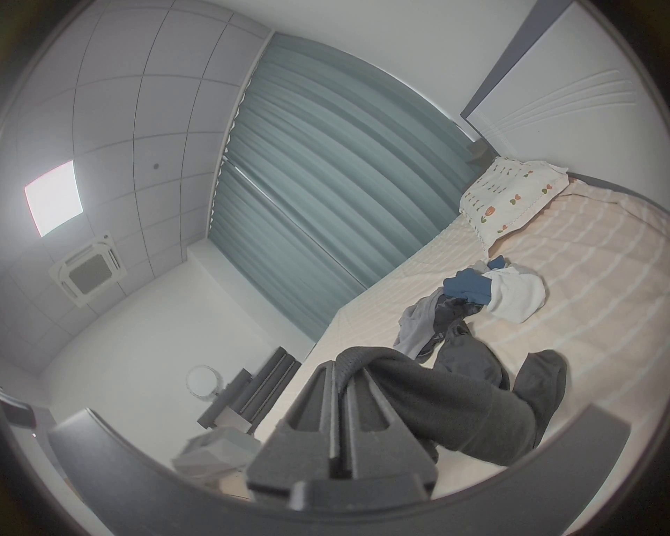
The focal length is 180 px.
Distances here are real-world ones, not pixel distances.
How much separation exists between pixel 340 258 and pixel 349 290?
1.406ft

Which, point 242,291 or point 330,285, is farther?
point 242,291

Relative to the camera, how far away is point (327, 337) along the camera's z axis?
5.002 ft

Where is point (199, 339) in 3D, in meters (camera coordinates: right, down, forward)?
(-2.156, 1.133, 2.366)

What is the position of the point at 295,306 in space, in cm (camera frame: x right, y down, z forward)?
(-62.3, 61.2, 281.5)

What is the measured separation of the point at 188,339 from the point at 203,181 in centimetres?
239.2

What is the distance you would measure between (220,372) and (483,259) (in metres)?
3.32

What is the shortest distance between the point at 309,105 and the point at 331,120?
28.7 cm

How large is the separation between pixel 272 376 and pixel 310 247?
1970 millimetres

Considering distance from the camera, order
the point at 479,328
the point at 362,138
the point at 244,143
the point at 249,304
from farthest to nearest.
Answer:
the point at 249,304, the point at 244,143, the point at 362,138, the point at 479,328

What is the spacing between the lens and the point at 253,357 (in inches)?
105.22

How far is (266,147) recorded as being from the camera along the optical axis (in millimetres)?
1695

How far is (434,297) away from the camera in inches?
21.34

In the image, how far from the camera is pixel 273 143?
1648 mm

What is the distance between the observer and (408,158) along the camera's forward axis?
127.0 cm

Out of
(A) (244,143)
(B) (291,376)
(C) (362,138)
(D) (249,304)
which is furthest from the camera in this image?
(D) (249,304)

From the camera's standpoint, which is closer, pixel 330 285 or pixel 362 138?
pixel 362 138

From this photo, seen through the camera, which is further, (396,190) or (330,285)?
(330,285)

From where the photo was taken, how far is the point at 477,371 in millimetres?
260

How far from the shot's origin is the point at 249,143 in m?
1.75

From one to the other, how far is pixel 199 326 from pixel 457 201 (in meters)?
3.76

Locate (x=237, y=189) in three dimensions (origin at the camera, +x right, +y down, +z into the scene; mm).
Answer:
(-1309, -1065, 2153)

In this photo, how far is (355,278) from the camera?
2044 millimetres
